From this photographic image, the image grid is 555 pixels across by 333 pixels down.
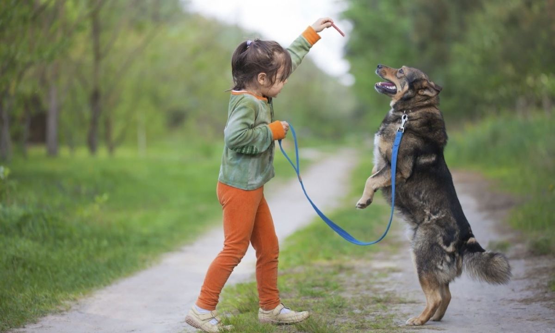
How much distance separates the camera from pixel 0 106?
12555mm

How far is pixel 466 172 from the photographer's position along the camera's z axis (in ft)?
53.8

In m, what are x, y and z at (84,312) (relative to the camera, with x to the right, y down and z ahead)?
(-1.62, 1.23, 5.23)

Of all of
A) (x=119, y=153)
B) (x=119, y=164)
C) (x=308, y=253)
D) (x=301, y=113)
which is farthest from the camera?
(x=301, y=113)

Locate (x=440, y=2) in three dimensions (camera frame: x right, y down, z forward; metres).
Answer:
(6.30, -6.35, 24.16)

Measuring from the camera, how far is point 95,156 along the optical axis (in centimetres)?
1970

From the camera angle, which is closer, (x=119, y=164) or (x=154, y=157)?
(x=119, y=164)

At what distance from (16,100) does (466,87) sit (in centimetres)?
1598

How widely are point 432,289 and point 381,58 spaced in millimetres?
25636

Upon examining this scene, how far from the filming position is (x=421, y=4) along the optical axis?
79.6ft

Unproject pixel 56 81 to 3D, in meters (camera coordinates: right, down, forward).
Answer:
(-5.65, -2.18, 15.95)

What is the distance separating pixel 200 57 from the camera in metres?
27.5

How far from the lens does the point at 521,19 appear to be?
17.2 meters

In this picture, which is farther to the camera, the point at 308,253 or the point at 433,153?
the point at 308,253

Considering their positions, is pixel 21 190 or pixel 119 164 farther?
pixel 119 164

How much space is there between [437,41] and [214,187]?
15.0 metres

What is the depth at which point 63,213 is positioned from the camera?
28.6 ft

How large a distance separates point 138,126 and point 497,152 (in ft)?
52.1

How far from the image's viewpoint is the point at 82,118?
70.2 feet

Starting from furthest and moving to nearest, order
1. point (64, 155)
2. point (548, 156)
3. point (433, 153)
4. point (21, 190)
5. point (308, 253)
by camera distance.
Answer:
point (64, 155), point (548, 156), point (21, 190), point (308, 253), point (433, 153)

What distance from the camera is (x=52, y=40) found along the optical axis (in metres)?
13.5

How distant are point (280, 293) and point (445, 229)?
1840 mm

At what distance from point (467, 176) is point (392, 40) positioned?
15203mm
